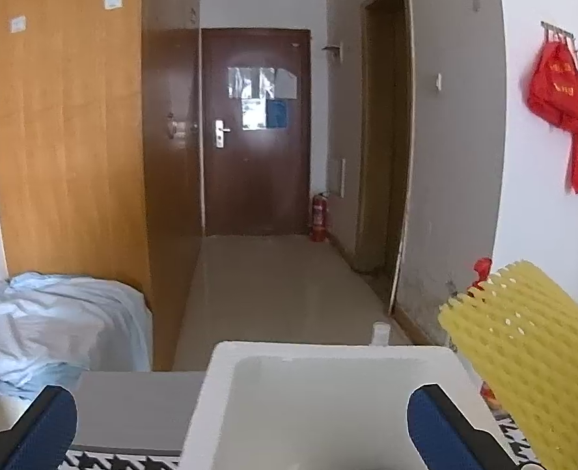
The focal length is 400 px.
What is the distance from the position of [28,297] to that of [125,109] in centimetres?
72.6

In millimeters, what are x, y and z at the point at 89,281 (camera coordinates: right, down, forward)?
(-691, 155, 1265)

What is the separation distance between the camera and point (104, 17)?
1098 millimetres

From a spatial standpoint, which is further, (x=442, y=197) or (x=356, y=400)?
(x=442, y=197)

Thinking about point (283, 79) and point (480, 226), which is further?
point (283, 79)

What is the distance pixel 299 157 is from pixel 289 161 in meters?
0.097

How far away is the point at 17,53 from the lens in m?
1.067

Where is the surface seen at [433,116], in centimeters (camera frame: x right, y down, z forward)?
(72.1, -58.6, 183.2)

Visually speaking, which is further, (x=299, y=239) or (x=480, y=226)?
(x=299, y=239)

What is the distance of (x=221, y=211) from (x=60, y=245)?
2610 mm

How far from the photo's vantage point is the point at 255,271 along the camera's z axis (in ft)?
9.878

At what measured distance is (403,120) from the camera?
88.49 inches

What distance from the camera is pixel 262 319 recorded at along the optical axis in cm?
227.2

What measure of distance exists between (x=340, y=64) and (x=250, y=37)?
924 mm

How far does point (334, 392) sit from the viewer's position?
277mm

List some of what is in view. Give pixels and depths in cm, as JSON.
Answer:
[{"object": "yellow sleeve", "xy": [544, 372], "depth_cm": 14.6}]

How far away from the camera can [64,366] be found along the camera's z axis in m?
0.869

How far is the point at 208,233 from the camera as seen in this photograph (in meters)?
3.904
